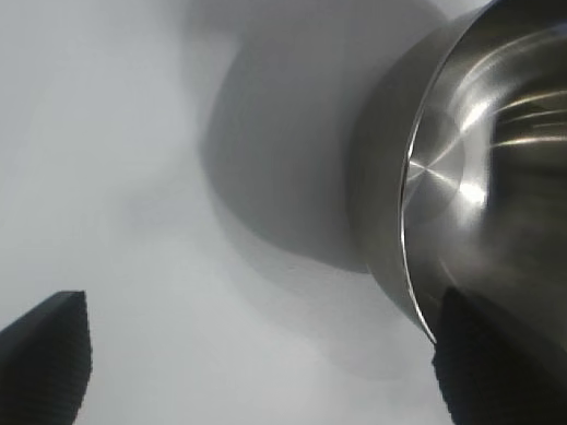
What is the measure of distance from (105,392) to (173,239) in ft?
0.29

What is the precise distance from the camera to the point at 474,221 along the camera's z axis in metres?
0.38

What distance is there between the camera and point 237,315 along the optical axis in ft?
1.06

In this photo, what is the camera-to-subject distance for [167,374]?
31.2 centimetres

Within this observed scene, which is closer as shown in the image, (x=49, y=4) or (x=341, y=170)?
(x=49, y=4)

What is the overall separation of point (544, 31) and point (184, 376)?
265 millimetres

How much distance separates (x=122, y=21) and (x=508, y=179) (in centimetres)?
25.1

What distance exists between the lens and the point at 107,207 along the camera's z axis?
27.3 cm

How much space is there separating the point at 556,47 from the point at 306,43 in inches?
5.16

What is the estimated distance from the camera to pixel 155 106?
274 mm

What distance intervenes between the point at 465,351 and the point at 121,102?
20.8cm

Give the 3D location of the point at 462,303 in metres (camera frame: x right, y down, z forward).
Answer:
(0.035, 0.018, 0.112)

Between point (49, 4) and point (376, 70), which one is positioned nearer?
point (49, 4)

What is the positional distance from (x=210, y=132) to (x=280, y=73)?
0.167 ft

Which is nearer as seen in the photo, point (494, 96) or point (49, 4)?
point (49, 4)

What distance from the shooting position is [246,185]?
0.31 m

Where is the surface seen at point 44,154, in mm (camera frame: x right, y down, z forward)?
(-109, -26, 254)

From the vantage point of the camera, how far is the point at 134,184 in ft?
0.91

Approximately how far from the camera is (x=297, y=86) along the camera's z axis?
31.0 centimetres

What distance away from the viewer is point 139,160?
10.84 inches

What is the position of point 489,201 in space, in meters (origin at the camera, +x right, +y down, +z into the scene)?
(0.133, -0.007, 0.370)
